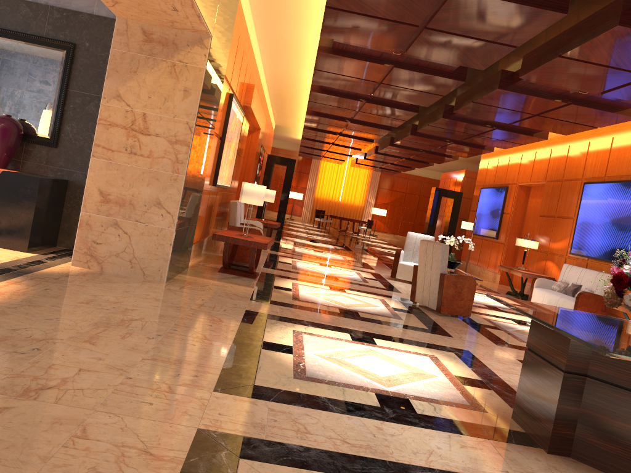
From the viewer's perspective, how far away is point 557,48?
6.13m

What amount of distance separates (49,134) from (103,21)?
1.58 metres

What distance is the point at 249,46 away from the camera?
980 centimetres

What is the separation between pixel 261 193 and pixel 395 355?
335cm

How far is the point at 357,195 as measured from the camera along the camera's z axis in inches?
1195

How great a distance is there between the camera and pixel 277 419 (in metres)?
2.92

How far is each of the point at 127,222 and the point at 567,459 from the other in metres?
4.66

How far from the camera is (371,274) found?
10676 millimetres

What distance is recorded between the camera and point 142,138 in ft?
19.4

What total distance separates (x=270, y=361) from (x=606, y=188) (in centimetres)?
843

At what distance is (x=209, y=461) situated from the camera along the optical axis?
7.70 feet

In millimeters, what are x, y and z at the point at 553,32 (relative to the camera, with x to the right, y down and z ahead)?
(3342, -2560, 7662)

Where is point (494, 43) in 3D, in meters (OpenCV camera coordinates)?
(1.98, -1.89, 6.04)

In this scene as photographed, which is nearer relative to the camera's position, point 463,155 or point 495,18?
point 495,18

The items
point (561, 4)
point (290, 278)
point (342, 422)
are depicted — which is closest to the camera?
point (342, 422)

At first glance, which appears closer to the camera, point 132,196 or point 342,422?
point 342,422

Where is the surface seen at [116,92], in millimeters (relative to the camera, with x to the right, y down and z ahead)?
(-2151, -1317, 5893)

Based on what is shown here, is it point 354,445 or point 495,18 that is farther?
point 495,18

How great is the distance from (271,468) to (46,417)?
3.42ft

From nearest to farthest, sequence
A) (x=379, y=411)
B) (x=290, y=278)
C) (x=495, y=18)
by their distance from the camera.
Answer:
(x=379, y=411)
(x=495, y=18)
(x=290, y=278)

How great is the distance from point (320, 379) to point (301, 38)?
7983mm

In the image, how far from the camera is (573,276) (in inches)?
397

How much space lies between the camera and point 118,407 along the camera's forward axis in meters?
2.70
